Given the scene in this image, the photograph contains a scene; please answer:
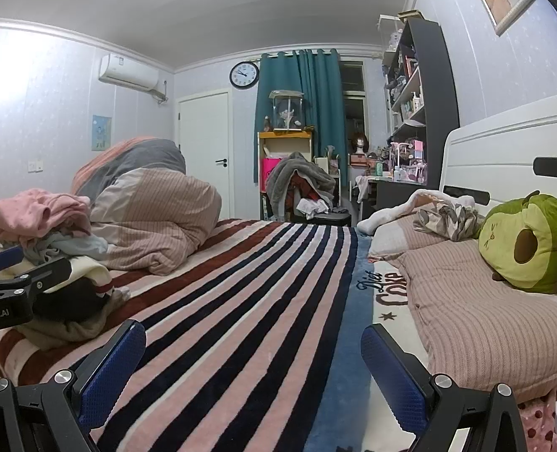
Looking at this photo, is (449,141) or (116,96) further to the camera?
(116,96)

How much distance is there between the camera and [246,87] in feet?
10.286

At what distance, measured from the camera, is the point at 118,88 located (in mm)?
2347

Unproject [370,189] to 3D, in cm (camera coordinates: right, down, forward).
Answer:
(68.6, -27.8, 184.0)

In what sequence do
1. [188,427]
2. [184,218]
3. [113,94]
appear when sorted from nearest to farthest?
[188,427], [184,218], [113,94]

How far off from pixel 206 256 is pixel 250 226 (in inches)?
20.30

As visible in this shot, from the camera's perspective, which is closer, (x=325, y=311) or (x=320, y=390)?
(x=320, y=390)

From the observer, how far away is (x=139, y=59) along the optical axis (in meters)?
2.566

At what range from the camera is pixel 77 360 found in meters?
0.285

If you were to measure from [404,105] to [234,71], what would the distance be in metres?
2.319

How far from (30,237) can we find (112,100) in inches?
114.85

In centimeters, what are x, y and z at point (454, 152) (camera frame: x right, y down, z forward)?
(98.9, -42.7, 115.9)

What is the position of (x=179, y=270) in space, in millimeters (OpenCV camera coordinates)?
(-305, 136, 748)

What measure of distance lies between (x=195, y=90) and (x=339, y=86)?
203.5 centimetres

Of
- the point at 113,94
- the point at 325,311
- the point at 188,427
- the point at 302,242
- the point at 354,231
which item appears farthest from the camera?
the point at 113,94

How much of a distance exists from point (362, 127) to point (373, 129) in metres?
0.149

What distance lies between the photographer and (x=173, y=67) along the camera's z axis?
3.225 m

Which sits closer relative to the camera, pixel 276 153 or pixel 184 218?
pixel 184 218

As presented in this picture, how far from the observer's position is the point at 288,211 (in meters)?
2.282

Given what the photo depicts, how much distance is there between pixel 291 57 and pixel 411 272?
317.9cm

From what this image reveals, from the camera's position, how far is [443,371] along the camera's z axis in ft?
0.851

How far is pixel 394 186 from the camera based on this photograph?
4.772ft

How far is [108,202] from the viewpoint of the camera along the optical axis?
741 mm
